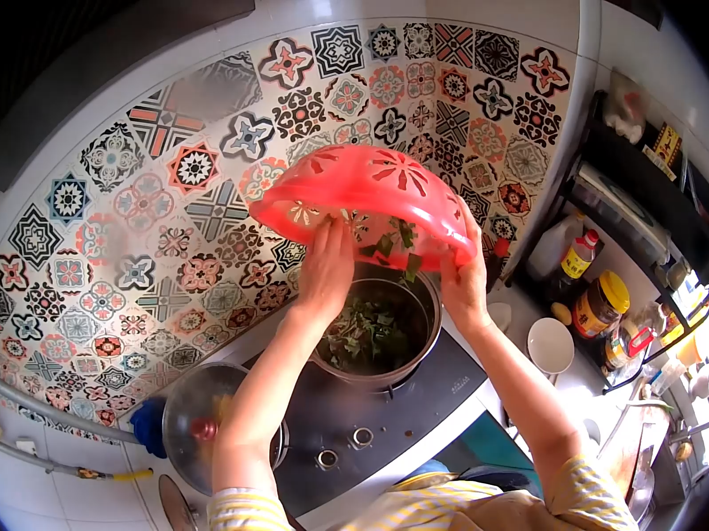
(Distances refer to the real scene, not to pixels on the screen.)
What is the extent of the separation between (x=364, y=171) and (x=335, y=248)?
159 millimetres

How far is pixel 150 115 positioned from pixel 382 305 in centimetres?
55.1

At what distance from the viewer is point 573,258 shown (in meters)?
0.497

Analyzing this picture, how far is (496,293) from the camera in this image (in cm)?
69.8

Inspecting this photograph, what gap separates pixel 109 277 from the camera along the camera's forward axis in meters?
0.349

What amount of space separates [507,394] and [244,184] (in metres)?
0.516

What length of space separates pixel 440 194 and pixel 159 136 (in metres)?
0.390

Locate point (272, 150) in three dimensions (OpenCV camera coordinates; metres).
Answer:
(-0.142, -0.206, 0.439)

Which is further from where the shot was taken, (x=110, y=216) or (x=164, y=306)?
(x=164, y=306)

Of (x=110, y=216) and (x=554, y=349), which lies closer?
(x=110, y=216)

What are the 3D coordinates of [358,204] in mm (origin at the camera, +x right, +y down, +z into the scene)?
(3, -46, 199)

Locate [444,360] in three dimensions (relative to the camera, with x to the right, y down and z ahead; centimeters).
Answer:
(21.7, 22.3, 59.7)

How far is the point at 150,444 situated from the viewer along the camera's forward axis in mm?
488

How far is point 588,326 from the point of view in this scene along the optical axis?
50.5cm

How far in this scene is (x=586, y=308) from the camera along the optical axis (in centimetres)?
51.3

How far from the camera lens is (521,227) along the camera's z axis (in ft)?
1.812

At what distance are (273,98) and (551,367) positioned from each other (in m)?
0.816

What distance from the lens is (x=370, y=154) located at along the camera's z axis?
0.224 meters

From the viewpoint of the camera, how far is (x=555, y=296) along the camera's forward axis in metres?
0.603

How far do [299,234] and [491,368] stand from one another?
306 millimetres
